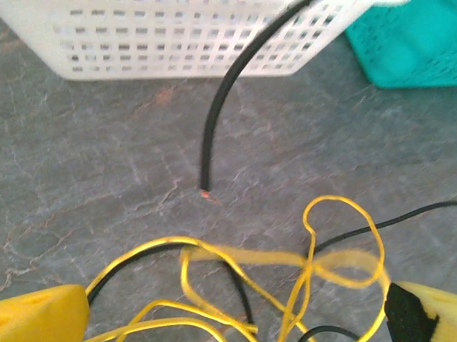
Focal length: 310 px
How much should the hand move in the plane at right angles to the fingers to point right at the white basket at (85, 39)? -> 84mm to the left, 73mm up
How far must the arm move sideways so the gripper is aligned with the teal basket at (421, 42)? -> 135mm to the right
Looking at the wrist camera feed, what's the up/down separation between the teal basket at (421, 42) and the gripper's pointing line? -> 70mm up
